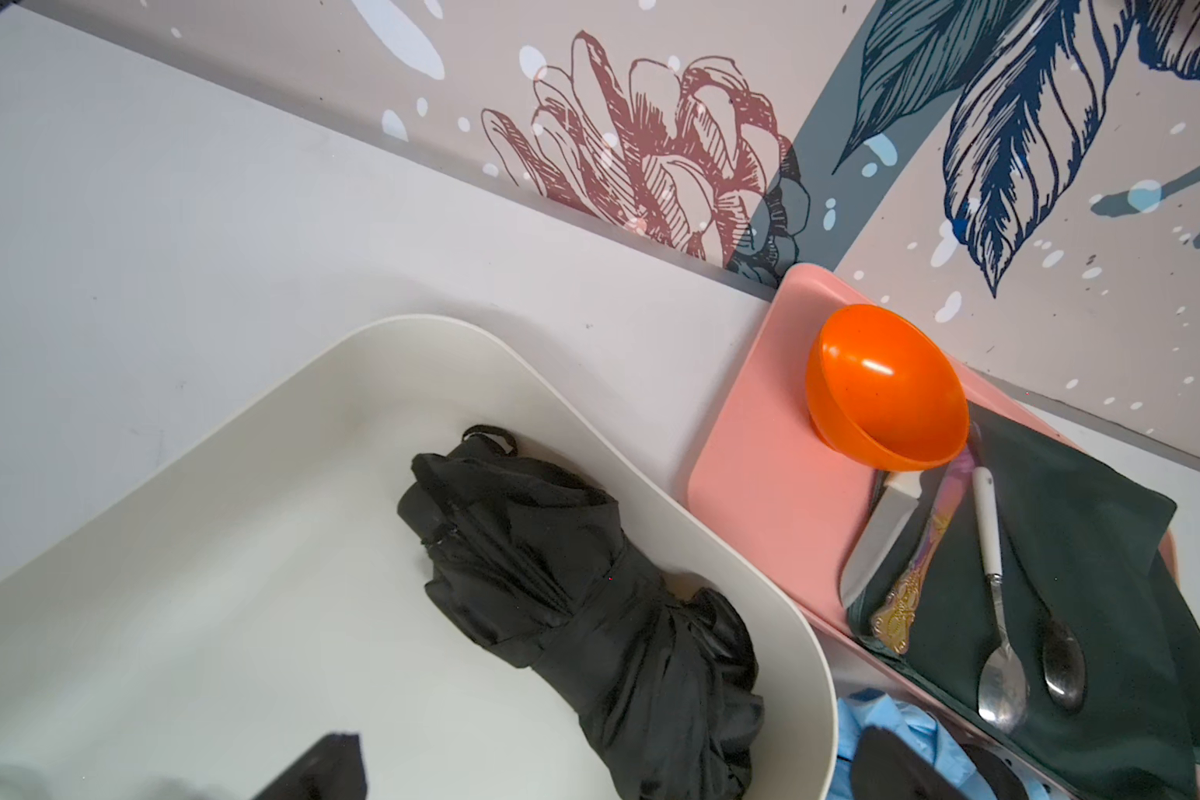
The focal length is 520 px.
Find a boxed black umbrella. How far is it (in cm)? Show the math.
Location: (582, 615)
Endpoints: (437, 453), (751, 778)
Size in pixels = sqrt((751 - 437)^2 + (778 - 453)^2) = 452 px
Real size: about 18.1 cm
Depth = focal length * real size / size in pixels = 520 * 18.1 / 452 = 20.8 cm
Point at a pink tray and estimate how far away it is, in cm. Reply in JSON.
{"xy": [753, 476], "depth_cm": 34.1}
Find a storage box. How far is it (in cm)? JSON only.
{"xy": [236, 566], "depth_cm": 23.6}
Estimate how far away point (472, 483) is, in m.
0.222
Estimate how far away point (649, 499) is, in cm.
23.5
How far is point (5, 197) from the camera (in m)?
0.277
